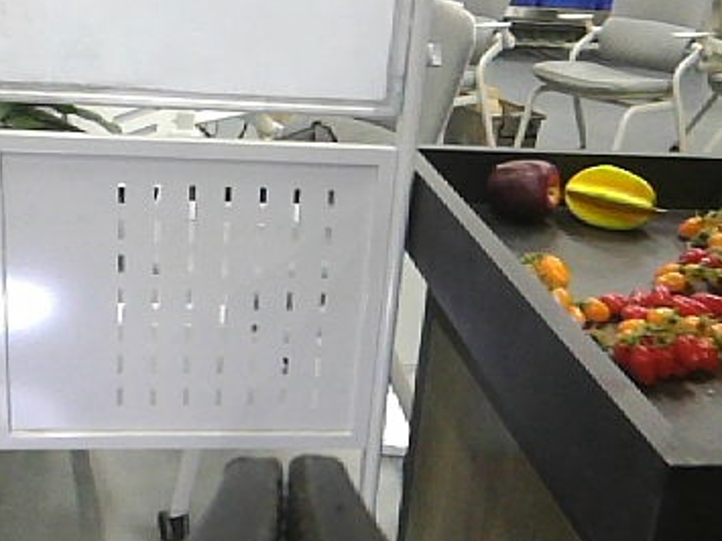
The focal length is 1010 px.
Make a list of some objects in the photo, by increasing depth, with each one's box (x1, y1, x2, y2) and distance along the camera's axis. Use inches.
1. yellow fruit: [565, 165, 663, 230], 46.1 in
2. white perforated metal panel: [2, 140, 393, 443], 46.3 in
3. dark red apple: [486, 159, 561, 222], 46.3 in

